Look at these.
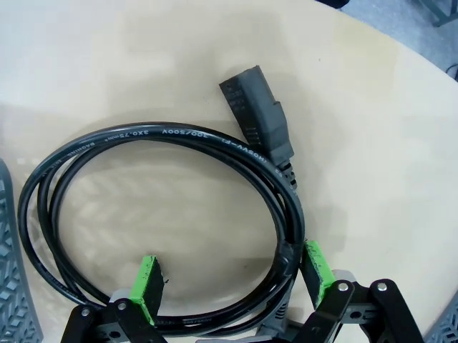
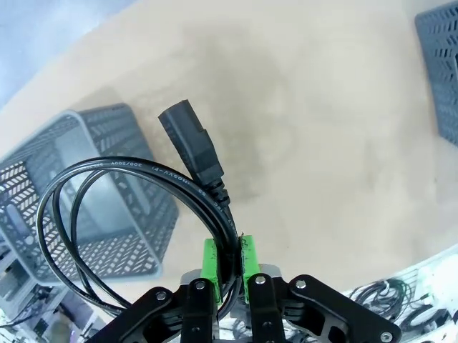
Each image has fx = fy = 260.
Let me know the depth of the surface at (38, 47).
Around 998 mm
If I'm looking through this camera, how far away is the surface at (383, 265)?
Around 417 mm
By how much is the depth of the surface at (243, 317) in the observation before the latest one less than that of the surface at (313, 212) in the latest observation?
245 mm
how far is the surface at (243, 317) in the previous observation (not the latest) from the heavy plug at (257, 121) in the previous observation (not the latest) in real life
Around 112 mm
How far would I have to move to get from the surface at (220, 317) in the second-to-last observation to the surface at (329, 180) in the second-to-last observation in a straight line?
Around 102 mm
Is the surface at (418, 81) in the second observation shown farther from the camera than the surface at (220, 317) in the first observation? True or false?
True
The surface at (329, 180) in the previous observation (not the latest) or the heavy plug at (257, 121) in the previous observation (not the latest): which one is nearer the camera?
The heavy plug at (257, 121) in the previous observation (not the latest)
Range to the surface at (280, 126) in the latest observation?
Around 337 mm
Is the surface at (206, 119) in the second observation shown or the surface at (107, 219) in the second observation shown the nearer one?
The surface at (206, 119) in the second observation shown
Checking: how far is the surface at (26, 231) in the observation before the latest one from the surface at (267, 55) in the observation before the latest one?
Around 169 mm
